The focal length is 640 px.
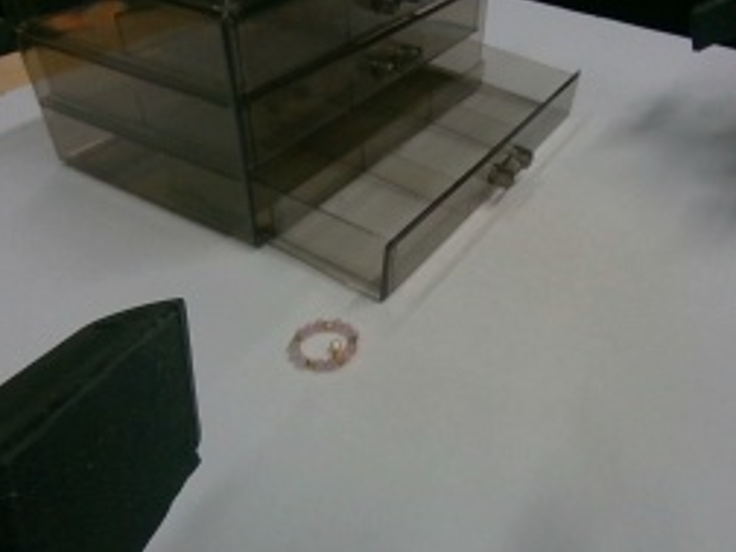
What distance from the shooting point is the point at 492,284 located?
286mm

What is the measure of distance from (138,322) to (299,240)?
21.3 cm

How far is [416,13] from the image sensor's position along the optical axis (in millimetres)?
348

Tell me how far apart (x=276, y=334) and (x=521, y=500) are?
117mm

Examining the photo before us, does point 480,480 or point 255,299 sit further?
point 255,299

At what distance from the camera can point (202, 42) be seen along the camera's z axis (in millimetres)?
249

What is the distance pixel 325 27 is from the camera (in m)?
0.29

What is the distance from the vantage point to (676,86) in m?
0.46

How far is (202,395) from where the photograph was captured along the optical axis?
23.9cm

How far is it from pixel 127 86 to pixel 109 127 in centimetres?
3.1

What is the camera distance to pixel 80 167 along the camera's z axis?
34.9cm

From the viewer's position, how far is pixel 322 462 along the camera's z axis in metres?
0.22

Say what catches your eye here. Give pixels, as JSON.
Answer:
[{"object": "ring", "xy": [322, 346]}]

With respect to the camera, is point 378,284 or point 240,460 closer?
point 240,460

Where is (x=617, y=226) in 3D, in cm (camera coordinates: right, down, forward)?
(13.1, -2.6, 32.2)

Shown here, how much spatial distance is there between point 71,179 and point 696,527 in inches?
12.91

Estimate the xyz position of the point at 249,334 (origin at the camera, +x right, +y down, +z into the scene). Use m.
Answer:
(-0.047, 0.024, 0.263)

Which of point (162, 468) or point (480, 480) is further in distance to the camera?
point (480, 480)
